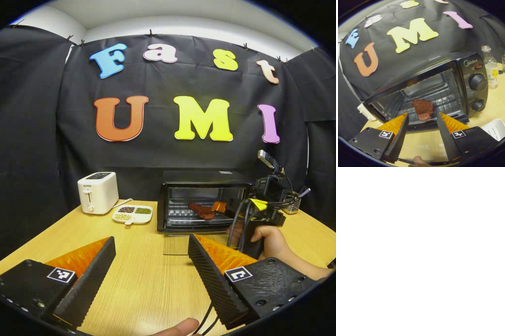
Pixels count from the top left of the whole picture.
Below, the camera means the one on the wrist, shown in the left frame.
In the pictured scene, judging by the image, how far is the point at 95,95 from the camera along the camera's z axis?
29.76 inches

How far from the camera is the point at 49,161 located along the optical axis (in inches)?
26.03

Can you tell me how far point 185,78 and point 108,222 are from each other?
955mm

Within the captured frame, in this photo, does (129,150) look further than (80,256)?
Yes

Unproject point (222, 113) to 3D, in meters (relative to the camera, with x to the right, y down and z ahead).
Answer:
(0.322, -0.358, 0.816)

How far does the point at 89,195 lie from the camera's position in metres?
0.546

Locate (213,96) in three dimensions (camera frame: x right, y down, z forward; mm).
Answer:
(280, -485, 803)

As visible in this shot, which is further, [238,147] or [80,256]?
[238,147]

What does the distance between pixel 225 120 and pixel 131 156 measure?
591mm

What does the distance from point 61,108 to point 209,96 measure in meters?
0.875

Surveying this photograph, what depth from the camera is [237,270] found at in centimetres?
6.6

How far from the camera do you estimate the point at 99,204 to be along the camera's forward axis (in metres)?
0.561

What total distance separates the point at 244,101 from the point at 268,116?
0.648 feet

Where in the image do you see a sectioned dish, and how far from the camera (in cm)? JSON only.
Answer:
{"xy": [132, 214], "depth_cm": 58.1}

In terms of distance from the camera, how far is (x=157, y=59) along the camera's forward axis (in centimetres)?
76.1

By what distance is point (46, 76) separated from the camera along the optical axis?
0.494 meters

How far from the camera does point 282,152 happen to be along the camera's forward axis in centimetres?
84.9

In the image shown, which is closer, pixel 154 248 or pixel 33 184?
pixel 154 248
